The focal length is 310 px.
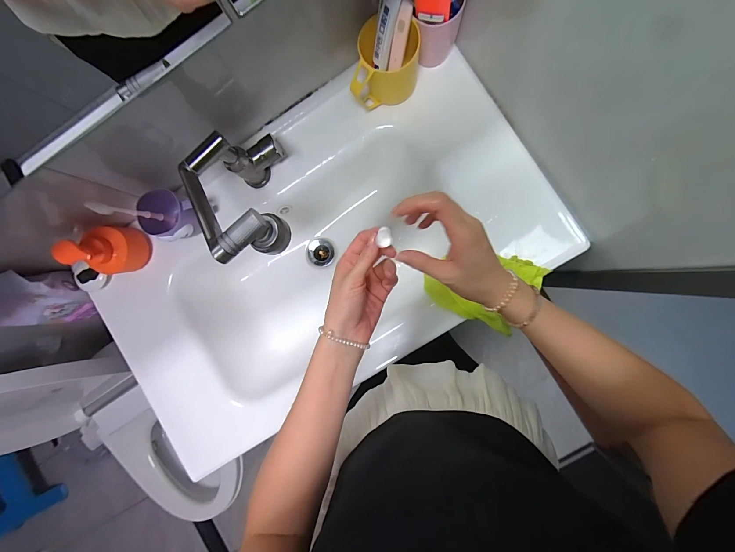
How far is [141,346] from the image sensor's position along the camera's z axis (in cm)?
57.7

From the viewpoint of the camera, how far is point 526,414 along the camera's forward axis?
16.43 inches

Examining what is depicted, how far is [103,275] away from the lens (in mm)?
588

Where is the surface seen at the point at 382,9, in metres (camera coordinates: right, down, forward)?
(0.021, -0.361, 0.423)

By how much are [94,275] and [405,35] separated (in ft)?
2.222

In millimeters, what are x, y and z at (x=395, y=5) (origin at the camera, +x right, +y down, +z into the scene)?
(37, -357, 412)

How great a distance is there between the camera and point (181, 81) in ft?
1.557

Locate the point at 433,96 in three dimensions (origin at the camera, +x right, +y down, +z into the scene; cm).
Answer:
(11.3, -30.9, 53.5)

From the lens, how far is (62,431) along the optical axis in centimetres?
109.5

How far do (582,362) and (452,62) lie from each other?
19.73 inches

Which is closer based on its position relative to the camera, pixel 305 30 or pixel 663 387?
pixel 663 387

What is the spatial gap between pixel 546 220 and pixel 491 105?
21.2 cm

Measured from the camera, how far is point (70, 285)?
22.69 inches

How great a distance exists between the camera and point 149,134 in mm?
534

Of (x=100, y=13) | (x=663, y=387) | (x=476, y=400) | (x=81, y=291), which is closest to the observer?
(x=663, y=387)

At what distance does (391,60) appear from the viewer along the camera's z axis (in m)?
0.479

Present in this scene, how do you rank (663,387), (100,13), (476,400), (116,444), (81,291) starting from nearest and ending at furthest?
(663,387), (476,400), (100,13), (81,291), (116,444)

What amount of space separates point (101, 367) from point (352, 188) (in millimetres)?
834

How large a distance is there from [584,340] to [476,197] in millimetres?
322

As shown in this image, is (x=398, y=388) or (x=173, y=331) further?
(x=173, y=331)

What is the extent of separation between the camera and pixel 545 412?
1264mm

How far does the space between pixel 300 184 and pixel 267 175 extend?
0.062 meters

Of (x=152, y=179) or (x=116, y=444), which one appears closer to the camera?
(x=152, y=179)
